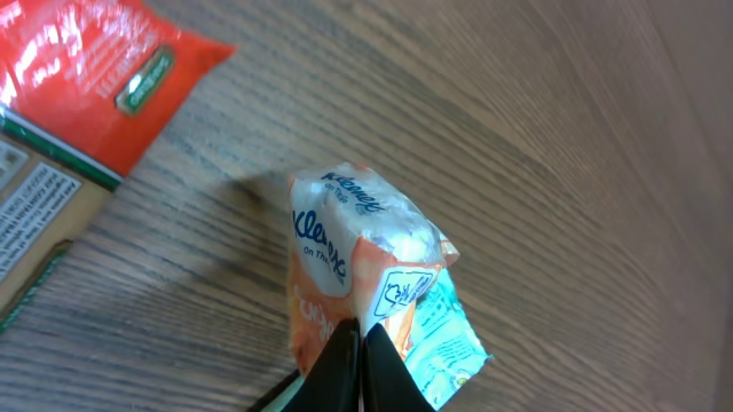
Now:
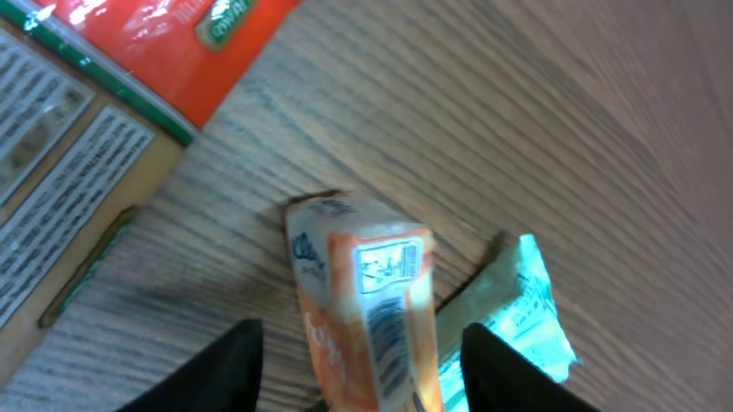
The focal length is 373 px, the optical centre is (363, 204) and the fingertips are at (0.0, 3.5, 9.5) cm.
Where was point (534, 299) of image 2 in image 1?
[437, 302]
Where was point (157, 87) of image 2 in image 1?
[83, 147]
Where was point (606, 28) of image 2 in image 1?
[494, 70]
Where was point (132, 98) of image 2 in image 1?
[61, 157]
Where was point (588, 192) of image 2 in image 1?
[494, 209]
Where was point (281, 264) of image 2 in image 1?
[207, 284]
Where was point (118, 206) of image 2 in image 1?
[52, 241]
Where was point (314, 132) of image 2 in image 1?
[232, 171]
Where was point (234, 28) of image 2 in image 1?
[146, 98]
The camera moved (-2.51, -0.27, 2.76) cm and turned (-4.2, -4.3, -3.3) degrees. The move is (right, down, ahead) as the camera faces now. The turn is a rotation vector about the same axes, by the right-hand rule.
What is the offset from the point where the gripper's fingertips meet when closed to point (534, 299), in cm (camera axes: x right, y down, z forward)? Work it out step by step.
In image 1: (437, 302)
Lens distortion: small
Without the rotation = (437, 302) rotated by (4.2, 4.3, 3.3) degrees = (460, 280)
Disparity in x = 460 - 534 = -74 px
Pixels from centre = 460 - 363 = 97 px
Depth = (focal length * move right - pixels from centre * move ahead) / disparity = (373 * (-2.51) - 97 * 2.76) / (-74) = (-936.23 - 267.72) / (-74) = -1203.95 / (-74) = 16.3 cm
Right of the camera = (x - centre x) * depth / focal length = (534 - 363) * 16.3 / 373 = 7.5 cm
Down from the camera = (y - centre y) * depth / focal length = (299 - 204) * 16.3 / 373 = 4.2 cm
From the fingertips = (right, down, depth) - fingertips = (7.5, 4.2, 16.3) - (0.0, 3.5, 9.5) = (7.5, 0.7, 6.8) cm
Between the fingers? no
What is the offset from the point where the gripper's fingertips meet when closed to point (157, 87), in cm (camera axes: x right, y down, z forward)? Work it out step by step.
In image 1: (83, 147)
Lens distortion: small
Without the rotation = (83, 147) rotated by (4.2, 4.3, 3.3) degrees = (125, 108)
Disparity in x = 125 - 157 = -32 px
Pixels from centre = 125 - 363 = -238 px
Depth = (focal length * move right - pixels from centre * move ahead) / disparity = (373 * (-2.51) - (-238) * 2.76) / (-32) = (-936.23 - (-656.88)) / (-32) = -279.35 / (-32) = 8.7 cm
Right of the camera = (x - centre x) * depth / focal length = (157 - 363) * 8.7 / 373 = -4.8 cm
Down from the camera = (y - centre y) * depth / focal length = (87 - 204) * 8.7 / 373 = -2.7 cm
From the fingertips = (right, down, depth) - fingertips = (-4.8, -2.7, 8.7) - (0.0, 3.5, 9.5) = (-4.8, -6.2, -0.8) cm
Between the fingers? no
